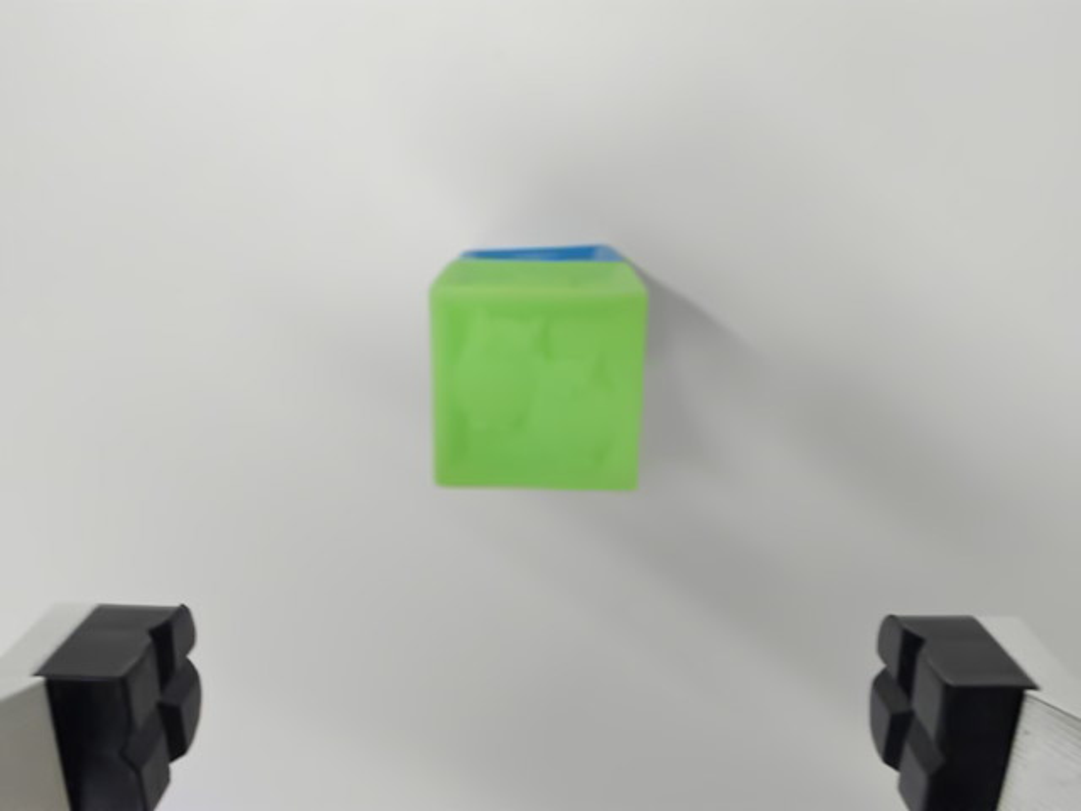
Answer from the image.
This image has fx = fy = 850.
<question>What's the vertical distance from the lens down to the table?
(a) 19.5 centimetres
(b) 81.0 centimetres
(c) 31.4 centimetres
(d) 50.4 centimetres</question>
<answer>c</answer>
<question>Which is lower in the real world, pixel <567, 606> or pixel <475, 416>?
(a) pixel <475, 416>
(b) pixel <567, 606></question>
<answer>b</answer>
